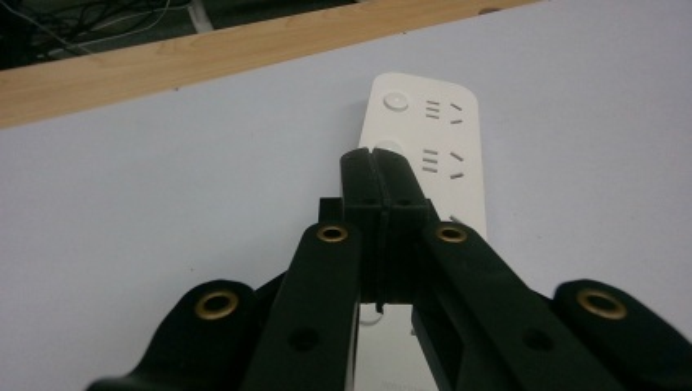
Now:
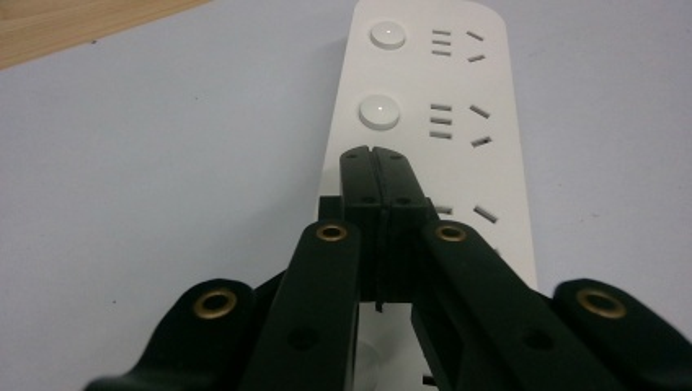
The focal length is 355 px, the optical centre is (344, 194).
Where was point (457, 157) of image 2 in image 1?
[440, 185]
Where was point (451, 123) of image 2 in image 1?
[437, 162]
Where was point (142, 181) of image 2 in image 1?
[212, 189]
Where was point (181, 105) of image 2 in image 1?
[241, 138]
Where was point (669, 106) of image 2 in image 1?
[596, 166]
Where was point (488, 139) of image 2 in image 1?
[462, 174]
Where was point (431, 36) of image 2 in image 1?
[426, 104]
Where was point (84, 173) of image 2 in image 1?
[169, 180]
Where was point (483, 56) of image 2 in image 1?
[461, 120]
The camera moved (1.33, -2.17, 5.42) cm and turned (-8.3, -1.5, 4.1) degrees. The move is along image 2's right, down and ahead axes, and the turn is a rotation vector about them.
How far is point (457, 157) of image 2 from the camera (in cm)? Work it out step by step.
Same point in image 1: (440, 185)
Lens distortion: small
Corrected for the turn = (440, 185) rotated by (8.3, 1.5, -4.1) degrees = (449, 125)
Disparity in y = 125 - 157 = -32 px
Pixels from centre = 125 - 194 = -69 px
Depth = (focal length * move down - pixels from centre * move ahead) / disparity = (355 * (-2.17) - (-69) * 5.42) / (-32) = (-770.35 - (-373.98)) / (-32) = -396.37 / (-32) = 12.4 cm
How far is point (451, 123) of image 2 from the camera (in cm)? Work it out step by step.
Same point in image 1: (437, 162)
Lens distortion: small
Corrected for the turn = (437, 162) rotated by (8.3, 1.5, -4.1) degrees = (445, 101)
Disparity in y = 101 - 123 = -22 px
Pixels from centre = 101 - 194 = -93 px
Depth = (focal length * move down - pixels from centre * move ahead) / disparity = (355 * (-2.17) - (-93) * 5.42) / (-22) = (-770.35 - (-504.06)) / (-22) = -266.29 / (-22) = 12.1 cm
